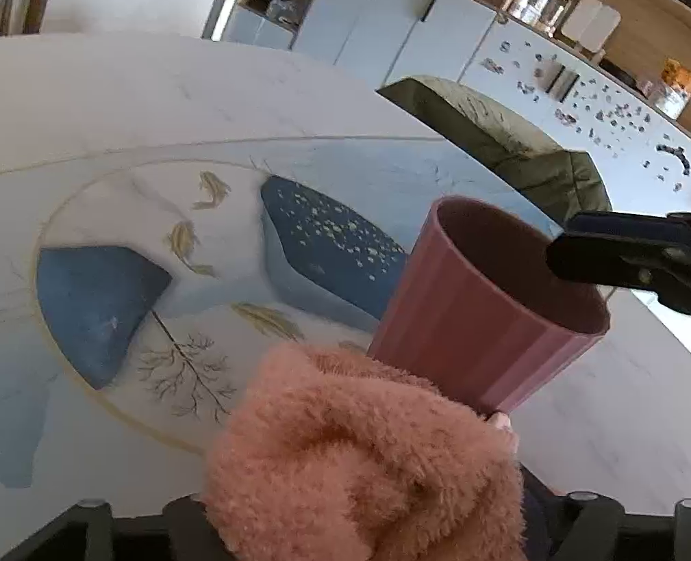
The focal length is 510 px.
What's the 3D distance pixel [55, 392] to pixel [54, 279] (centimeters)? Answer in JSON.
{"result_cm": 6.7}
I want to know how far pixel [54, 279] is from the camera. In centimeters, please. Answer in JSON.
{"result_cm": 21.9}
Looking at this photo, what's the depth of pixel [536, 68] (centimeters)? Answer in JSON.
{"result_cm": 188.6}
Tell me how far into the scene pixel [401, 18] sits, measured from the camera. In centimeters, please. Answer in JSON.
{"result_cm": 218.0}
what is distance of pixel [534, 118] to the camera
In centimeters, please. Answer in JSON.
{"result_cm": 194.1}
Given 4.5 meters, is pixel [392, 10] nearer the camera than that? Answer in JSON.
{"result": true}
